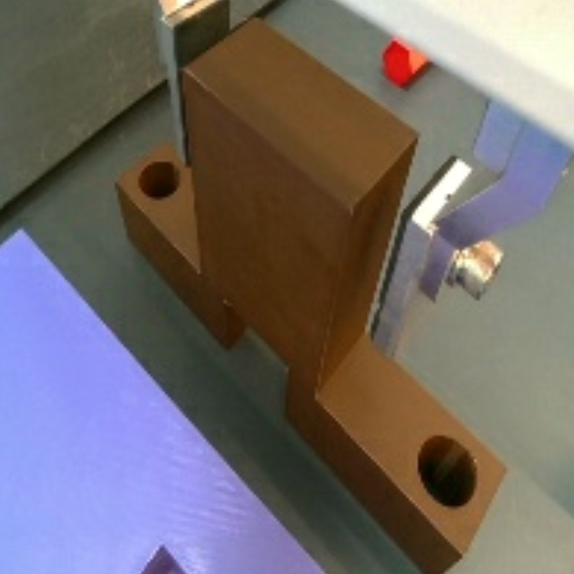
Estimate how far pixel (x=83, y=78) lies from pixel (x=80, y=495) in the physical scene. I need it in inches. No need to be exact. 8 in.
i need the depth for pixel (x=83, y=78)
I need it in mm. 250 mm.
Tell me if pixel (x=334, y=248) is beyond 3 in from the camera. Yes.
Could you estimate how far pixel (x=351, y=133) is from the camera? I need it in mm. 122 mm.
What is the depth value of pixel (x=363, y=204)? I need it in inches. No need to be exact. 4 in.
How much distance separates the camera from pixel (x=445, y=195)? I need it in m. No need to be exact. 0.11 m.
